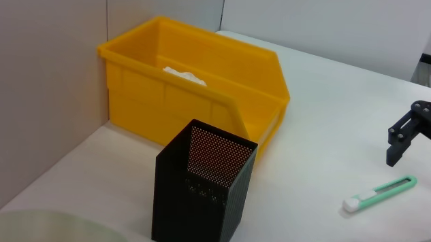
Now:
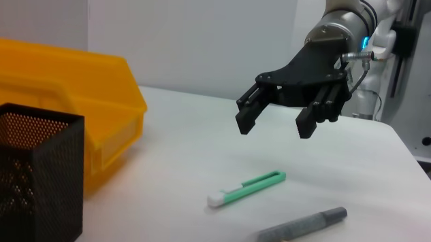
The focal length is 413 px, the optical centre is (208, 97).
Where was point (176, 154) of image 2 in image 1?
[311, 140]
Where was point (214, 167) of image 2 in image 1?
[346, 161]
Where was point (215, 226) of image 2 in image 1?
[350, 232]
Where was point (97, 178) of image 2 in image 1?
hidden
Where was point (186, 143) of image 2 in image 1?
[319, 127]
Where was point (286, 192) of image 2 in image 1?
[417, 201]
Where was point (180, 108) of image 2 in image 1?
[310, 78]
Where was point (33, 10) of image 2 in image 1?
out of view
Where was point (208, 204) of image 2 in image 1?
[343, 208]
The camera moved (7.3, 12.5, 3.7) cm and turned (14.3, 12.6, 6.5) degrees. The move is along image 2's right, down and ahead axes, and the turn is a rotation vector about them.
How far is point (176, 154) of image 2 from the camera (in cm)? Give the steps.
Match in image 1: (311, 140)
Lens distortion: small
With the camera's turn undone = (311, 140) rotated by (-14.3, -12.6, -6.5) degrees = (231, 239)
Parallax in y = 239 - 154 = 85 px
Pixels from centre = 239 - 97 = 142 px
Depth = (focal length × move down - pixels from centre × move ahead) / parallax = (413 × 12.5 - 142 × 3.7) / 85 = (5162.5 - 525.4) / 85 = 4637.1 / 85 = 54.6 cm
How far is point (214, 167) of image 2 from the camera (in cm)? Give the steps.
Match in image 1: (346, 161)
Lens distortion: small
With the camera's turn undone = (346, 161) rotated by (-14.3, -12.6, -6.5) degrees = (268, 255)
Parallax in y = 255 - 167 = 88 px
Pixels from centre = 255 - 97 = 158 px
Depth = (focal length × move down - pixels from centre × move ahead) / parallax = (413 × 12.5 - 158 × 3.7) / 88 = (5162.5 - 584.6) / 88 = 4577.9 / 88 = 52.0 cm
